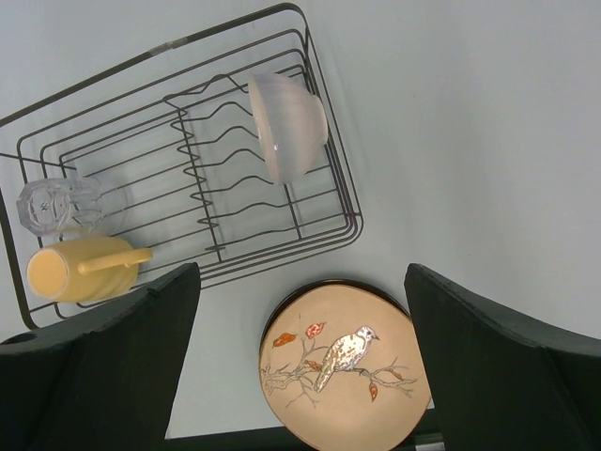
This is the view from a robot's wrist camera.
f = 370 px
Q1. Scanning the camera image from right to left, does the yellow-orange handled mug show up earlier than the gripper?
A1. no

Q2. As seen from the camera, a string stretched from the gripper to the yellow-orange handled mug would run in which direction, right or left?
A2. left

